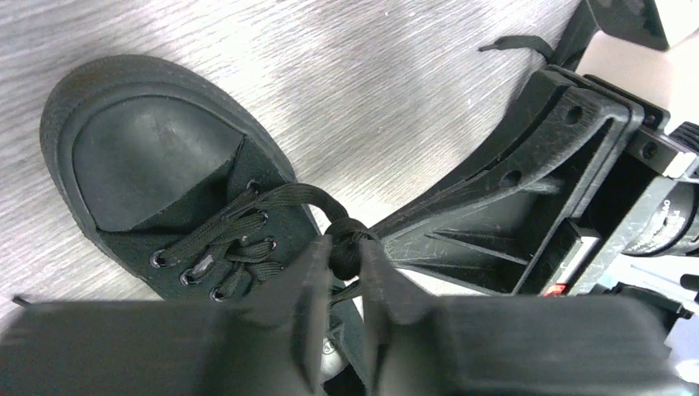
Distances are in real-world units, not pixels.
How far is point 125,160 located from point 163,209?

The distance separating point 125,160 and point 163,209 is roughly 0.023m.

How far does the camera sit from point 125,160?

From the lens, point 125,160 is about 0.126m away.

What is the true 3D distance from point 141,266 to point 47,84?

The distance of point 141,266 from point 47,84 is about 0.082m.

